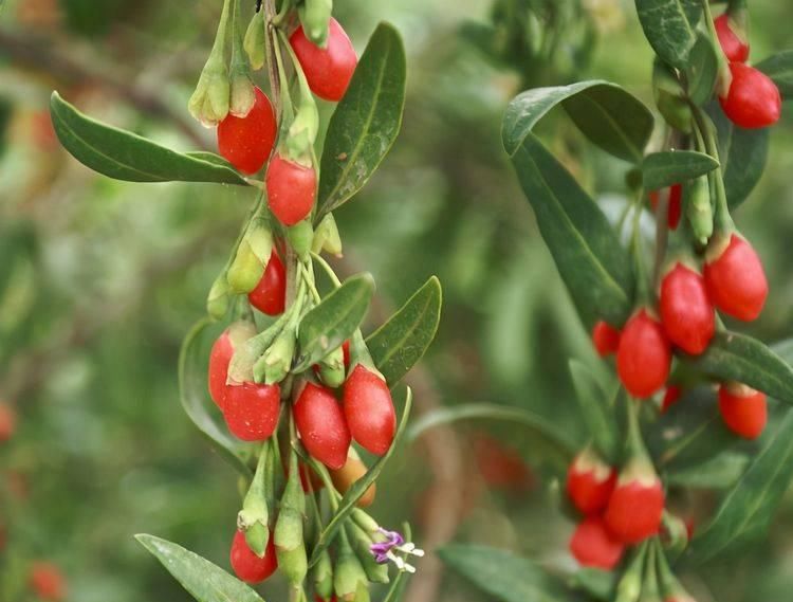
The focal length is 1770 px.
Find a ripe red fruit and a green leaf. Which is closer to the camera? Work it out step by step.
Ripe red fruit: pixel (686, 310), depth: about 32.1 cm
Green leaf: pixel (130, 151), depth: about 28.1 cm
Comparison: 28.1 < 32.1
Closer to the camera: green leaf
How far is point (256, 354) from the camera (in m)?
0.283
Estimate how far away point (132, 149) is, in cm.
28.1
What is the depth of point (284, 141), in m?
0.281
